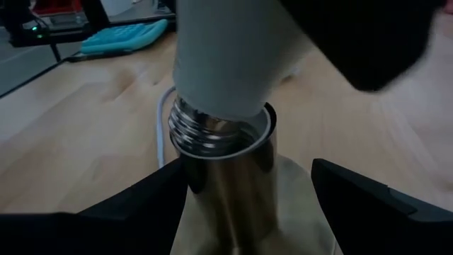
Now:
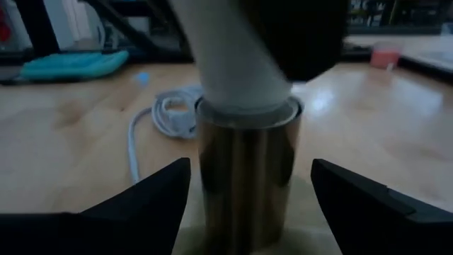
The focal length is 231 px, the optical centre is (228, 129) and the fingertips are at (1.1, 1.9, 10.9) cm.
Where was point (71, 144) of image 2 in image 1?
[112, 117]
